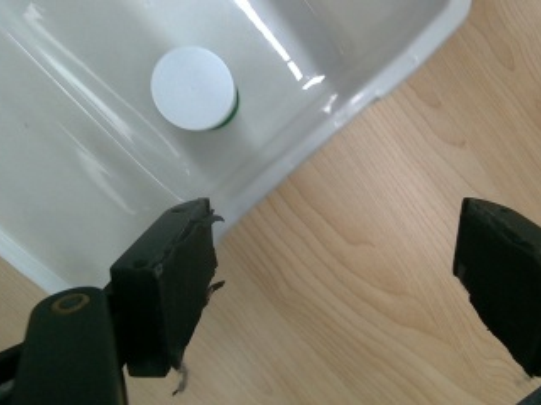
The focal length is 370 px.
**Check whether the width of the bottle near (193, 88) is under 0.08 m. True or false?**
true

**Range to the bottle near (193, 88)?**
0.180 m

